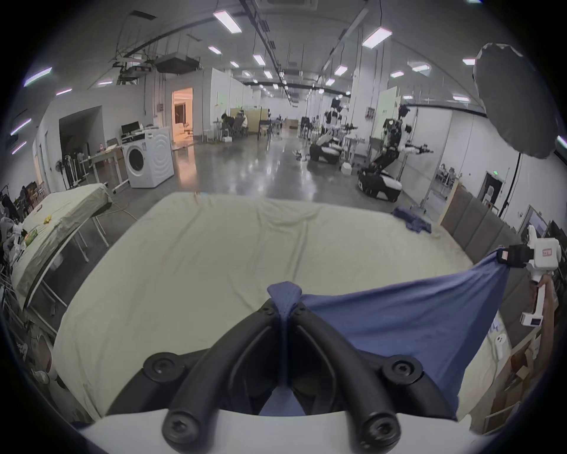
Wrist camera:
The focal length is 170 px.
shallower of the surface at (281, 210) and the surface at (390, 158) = surface at (281, 210)
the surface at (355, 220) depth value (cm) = 83
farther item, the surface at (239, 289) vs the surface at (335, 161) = surface at (335, 161)
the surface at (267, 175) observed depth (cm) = 266
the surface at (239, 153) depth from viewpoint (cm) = 388
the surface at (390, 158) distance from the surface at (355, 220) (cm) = 203
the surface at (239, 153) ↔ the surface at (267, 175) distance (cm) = 180
